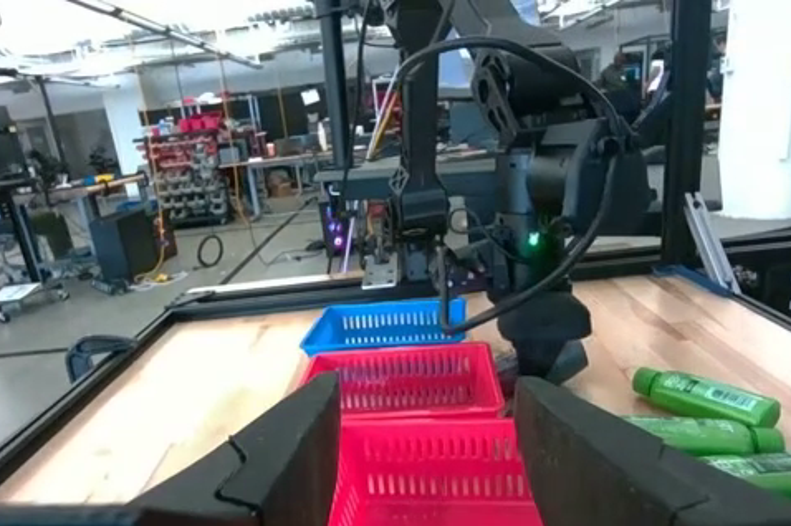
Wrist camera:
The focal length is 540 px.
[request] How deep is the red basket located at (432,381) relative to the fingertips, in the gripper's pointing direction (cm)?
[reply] Approx. 35 cm.
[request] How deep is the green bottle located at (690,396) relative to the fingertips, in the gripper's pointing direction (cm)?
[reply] Approx. 29 cm.
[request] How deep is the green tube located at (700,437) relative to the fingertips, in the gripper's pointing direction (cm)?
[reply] Approx. 24 cm.
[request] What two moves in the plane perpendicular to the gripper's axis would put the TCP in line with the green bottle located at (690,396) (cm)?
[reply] 25 cm right, 17 cm down.
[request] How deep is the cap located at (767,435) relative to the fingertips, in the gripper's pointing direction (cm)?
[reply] Approx. 23 cm.
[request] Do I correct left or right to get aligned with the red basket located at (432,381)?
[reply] Right.
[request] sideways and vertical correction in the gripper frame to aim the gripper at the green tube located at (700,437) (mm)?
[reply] 224 mm right, 171 mm down.
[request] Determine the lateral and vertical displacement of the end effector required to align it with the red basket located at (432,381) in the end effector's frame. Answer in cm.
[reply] 4 cm right, 19 cm down.
